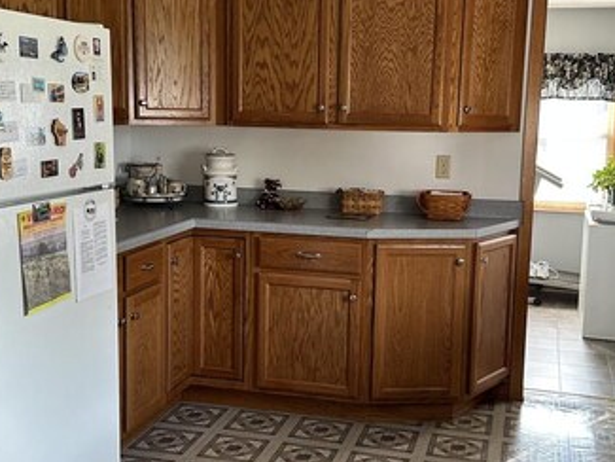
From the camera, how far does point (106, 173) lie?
2.64 meters

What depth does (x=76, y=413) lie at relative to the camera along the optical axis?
8.34 ft

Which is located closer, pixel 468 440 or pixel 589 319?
pixel 468 440

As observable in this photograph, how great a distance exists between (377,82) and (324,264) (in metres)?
0.85

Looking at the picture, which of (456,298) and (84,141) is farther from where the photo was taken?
(456,298)

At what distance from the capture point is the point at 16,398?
2.24m

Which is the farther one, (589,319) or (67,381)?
(589,319)

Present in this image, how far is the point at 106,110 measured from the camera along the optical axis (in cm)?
264

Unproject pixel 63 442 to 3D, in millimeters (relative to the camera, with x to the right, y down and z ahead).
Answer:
(-706, 610, 2479)

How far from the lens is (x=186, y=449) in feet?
11.4

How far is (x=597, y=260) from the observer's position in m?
5.23

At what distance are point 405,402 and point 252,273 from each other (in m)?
0.89

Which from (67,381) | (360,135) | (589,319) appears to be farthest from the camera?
(589,319)

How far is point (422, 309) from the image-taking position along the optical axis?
3.71 meters

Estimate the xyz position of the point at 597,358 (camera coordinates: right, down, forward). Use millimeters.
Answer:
(1642, 724, 4872)

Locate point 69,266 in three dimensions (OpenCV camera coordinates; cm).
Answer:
(-68, 10, 244)

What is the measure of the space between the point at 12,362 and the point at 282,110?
2.07 meters

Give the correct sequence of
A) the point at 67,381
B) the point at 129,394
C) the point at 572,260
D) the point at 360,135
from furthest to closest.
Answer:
the point at 572,260, the point at 360,135, the point at 129,394, the point at 67,381

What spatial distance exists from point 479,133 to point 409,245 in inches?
29.1

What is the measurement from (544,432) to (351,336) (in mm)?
939

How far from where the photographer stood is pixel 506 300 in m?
3.99

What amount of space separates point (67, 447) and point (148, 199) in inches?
70.6

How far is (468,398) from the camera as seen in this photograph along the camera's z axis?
3.85m
